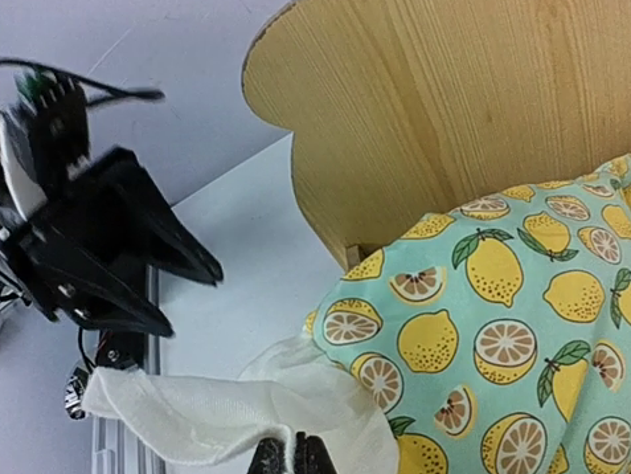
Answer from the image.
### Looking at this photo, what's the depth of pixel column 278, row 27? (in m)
0.181 m

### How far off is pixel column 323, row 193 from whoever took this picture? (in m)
0.257 m

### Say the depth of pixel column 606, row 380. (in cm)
13.1 cm

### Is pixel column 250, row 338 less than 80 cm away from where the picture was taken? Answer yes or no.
Yes

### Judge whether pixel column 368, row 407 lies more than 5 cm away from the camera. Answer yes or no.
Yes

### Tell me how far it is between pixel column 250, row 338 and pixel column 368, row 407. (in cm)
32.6 cm

